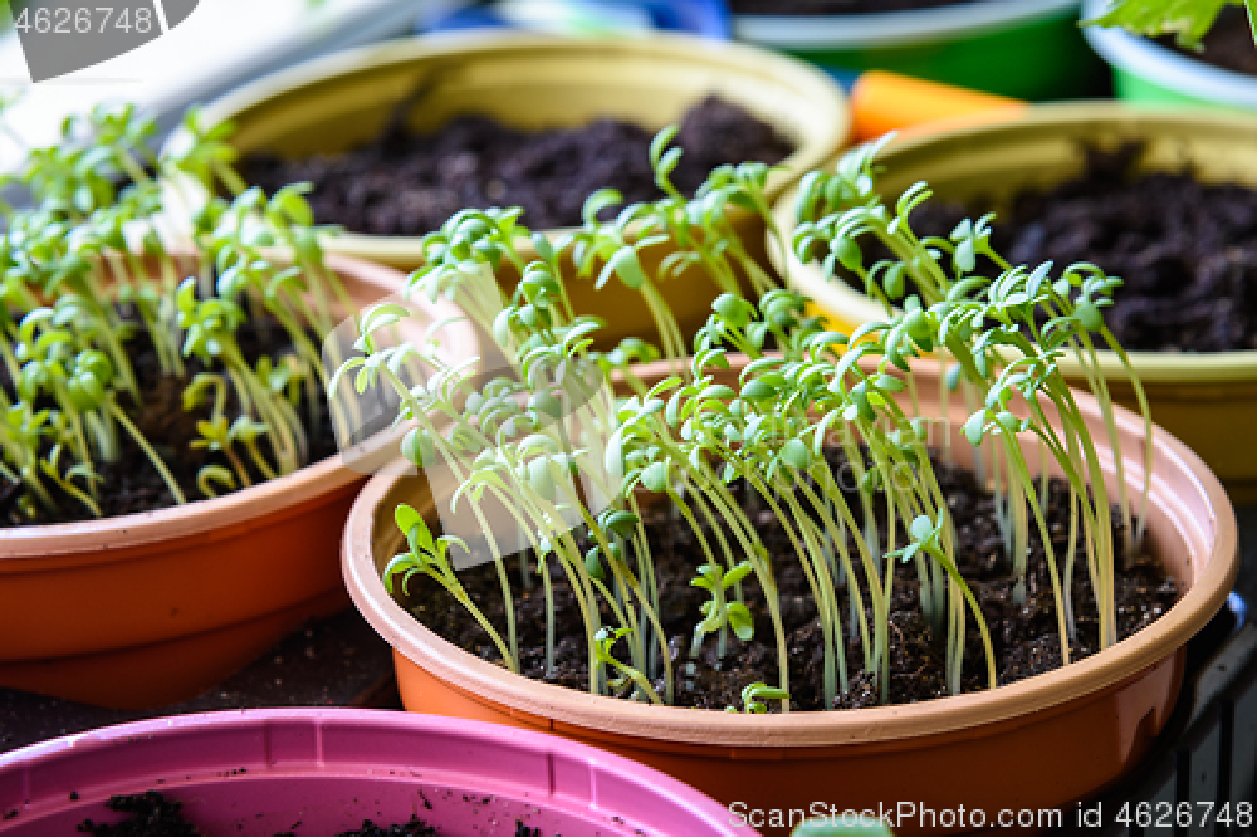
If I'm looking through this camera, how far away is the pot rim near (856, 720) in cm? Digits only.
27.0
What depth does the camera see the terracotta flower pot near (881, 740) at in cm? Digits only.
27.0
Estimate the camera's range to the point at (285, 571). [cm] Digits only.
34.0
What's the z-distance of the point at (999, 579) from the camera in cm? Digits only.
33.2
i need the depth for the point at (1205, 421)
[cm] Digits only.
36.1
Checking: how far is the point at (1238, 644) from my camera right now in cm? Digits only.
32.6
